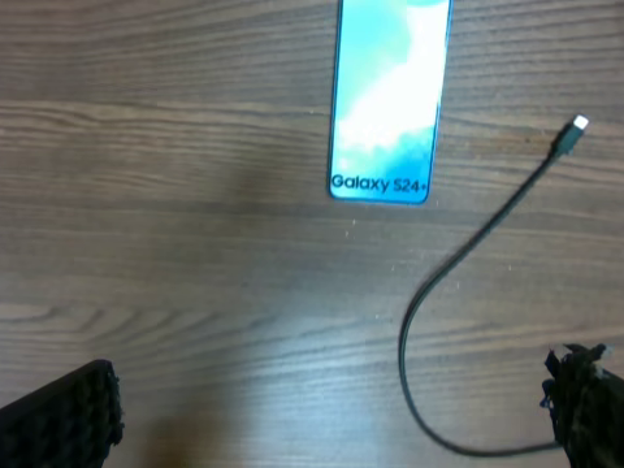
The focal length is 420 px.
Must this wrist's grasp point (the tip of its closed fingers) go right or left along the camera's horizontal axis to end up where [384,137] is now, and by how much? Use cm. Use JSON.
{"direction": "right", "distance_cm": 5.0}

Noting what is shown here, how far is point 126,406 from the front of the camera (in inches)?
14.64

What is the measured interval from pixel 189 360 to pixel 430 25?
0.32 metres

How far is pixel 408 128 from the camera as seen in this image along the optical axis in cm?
30.1

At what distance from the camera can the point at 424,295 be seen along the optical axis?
13.00 inches

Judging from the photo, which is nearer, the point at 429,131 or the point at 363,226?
the point at 429,131

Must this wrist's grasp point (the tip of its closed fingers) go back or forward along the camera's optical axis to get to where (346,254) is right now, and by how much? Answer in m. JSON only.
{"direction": "forward", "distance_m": 0.237}

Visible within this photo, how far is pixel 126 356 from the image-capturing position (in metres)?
0.36

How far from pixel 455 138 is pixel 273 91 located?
0.14 m

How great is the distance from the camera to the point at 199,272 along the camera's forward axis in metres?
0.34

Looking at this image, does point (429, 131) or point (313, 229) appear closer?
point (429, 131)

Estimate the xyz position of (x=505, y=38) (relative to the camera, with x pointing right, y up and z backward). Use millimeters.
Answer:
(136, 138, -292)

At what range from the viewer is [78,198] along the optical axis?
0.33 meters

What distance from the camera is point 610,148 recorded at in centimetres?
30.6

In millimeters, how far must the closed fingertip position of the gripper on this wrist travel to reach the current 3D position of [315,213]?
236

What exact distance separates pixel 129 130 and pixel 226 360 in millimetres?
199

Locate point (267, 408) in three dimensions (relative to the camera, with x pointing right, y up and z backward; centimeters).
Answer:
(-3.9, -15.2, -36.7)

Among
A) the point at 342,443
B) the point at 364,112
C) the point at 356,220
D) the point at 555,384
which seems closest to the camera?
the point at 555,384

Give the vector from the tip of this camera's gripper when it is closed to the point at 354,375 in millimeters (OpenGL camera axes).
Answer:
(34, -86, -261)

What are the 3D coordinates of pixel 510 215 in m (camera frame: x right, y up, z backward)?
(0.153, 0.015, -0.320)

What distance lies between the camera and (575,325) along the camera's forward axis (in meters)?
0.34

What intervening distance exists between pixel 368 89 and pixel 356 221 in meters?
0.10

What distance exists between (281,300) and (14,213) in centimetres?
21.9

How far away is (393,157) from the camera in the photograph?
0.31 m

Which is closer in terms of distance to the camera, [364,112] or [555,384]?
[555,384]

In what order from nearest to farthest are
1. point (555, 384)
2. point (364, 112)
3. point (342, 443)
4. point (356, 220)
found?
point (555, 384)
point (364, 112)
point (356, 220)
point (342, 443)

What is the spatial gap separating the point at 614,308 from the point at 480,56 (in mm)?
229
